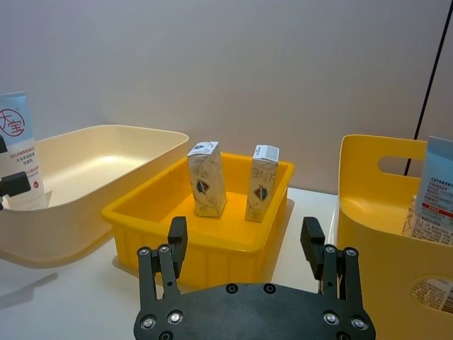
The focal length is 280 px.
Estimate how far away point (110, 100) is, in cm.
62.1
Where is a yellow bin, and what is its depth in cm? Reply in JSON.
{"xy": [375, 196], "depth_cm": 46.5}
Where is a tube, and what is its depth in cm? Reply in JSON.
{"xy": [19, 159], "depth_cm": 38.6}
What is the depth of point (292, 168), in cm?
43.1
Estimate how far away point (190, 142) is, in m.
0.584
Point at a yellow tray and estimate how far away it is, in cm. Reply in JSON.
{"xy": [230, 248], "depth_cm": 24.4}
